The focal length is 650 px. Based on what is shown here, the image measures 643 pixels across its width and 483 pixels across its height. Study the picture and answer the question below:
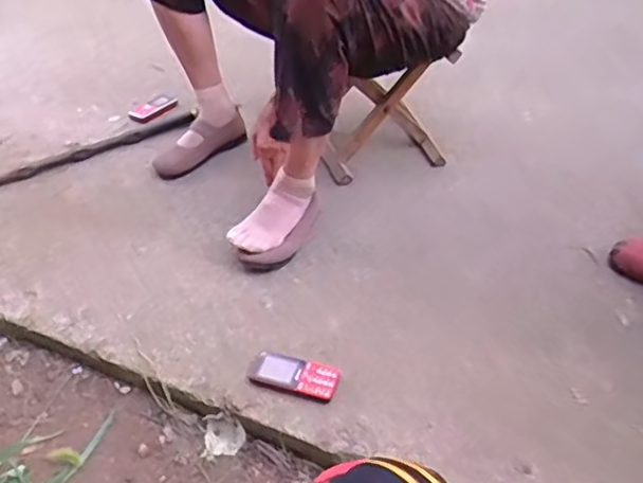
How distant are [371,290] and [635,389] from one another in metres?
0.417

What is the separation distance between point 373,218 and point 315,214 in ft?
0.513

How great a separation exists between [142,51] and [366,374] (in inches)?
54.18

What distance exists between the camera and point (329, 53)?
0.936 metres

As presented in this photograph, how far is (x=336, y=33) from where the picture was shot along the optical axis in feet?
3.015

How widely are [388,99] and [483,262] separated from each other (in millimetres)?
475

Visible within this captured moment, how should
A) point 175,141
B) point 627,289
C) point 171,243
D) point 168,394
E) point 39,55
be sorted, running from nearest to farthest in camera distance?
point 168,394 < point 627,289 < point 171,243 < point 175,141 < point 39,55

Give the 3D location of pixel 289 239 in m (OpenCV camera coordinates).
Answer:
(-0.058, -0.003, 1.166)

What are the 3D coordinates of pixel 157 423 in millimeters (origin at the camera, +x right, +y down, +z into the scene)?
(-242, 267, 952)

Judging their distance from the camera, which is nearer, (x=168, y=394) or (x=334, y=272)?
(x=168, y=394)

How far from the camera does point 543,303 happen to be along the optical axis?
1.026 metres

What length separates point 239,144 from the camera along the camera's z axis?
1.477 metres

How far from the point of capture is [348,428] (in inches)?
34.88

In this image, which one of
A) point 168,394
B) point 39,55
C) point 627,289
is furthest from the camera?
point 39,55

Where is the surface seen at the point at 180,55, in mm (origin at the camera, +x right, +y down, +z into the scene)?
(-292, -384, 1339)

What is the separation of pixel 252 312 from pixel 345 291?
0.159 metres

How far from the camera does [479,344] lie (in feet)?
3.159

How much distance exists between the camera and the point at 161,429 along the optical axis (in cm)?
94.2

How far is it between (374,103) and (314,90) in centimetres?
41.4

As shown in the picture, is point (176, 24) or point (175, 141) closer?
point (176, 24)

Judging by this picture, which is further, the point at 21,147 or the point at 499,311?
the point at 21,147

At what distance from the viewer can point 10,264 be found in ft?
3.790

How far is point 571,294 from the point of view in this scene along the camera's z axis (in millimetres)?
1035
